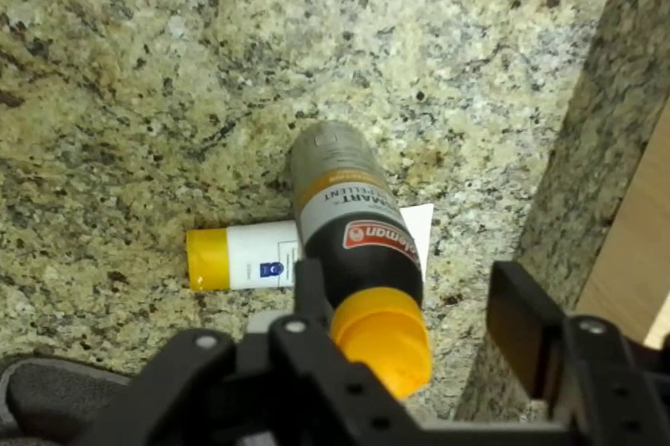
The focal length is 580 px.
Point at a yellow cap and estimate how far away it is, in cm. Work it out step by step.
Pixel: (378, 328)
Opposite edges: (353, 294), (423, 384)
Apparent size = sqrt((423 - 353)^2 + (384 - 294)^2) = 114 px
Physical size ≈ 3.7 cm
Distance = focal length * physical size / apparent size = 580 * 3.7 / 114 = 18.8 cm
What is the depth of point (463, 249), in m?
0.404
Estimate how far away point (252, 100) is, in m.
0.347
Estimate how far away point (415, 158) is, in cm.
37.0
